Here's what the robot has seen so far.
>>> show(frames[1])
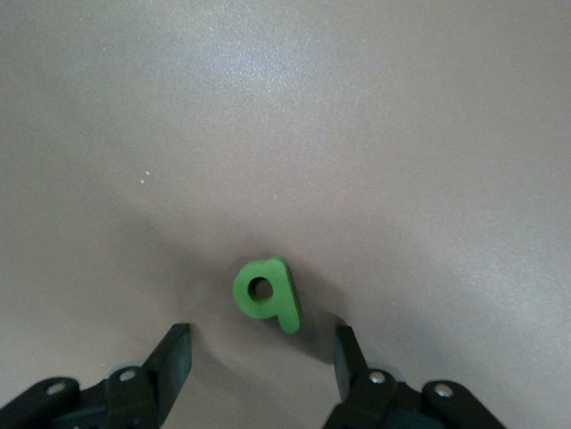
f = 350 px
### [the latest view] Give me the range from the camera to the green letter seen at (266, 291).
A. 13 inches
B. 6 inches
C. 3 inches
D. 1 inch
B.

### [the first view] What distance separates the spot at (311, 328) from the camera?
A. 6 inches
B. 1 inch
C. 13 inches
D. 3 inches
A.

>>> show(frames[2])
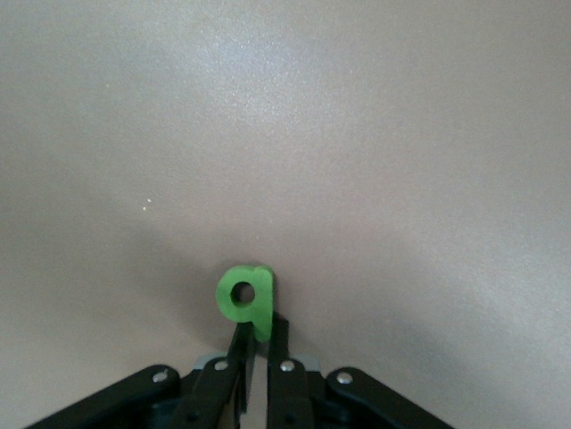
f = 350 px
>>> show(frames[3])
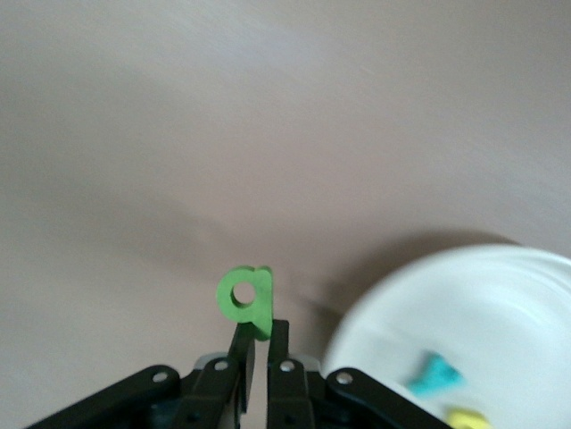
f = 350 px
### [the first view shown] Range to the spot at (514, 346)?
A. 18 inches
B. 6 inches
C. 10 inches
B.

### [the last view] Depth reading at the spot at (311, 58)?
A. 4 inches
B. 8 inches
B.

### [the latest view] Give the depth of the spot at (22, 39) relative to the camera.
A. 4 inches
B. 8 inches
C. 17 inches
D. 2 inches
B.

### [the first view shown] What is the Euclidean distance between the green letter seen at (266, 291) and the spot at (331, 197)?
2 inches

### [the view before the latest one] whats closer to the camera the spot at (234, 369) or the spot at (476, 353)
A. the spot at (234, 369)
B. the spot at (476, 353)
A.

